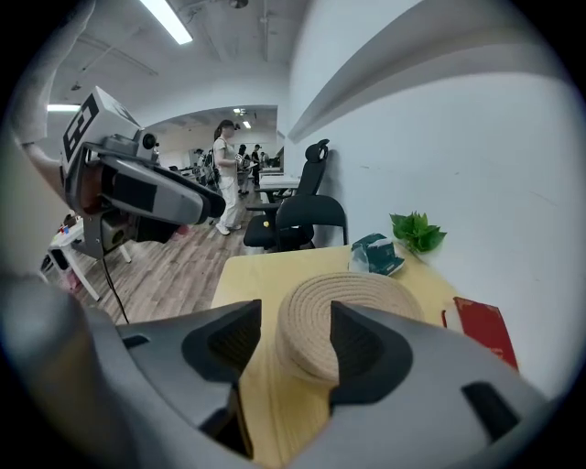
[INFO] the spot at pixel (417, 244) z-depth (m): 0.347
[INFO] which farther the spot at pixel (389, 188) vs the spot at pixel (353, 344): spot at pixel (389, 188)
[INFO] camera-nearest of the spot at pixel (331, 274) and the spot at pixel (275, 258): spot at pixel (331, 274)
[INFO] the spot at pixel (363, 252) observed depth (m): 0.290
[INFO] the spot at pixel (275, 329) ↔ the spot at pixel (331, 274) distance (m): 0.140
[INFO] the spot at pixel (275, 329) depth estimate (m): 0.216
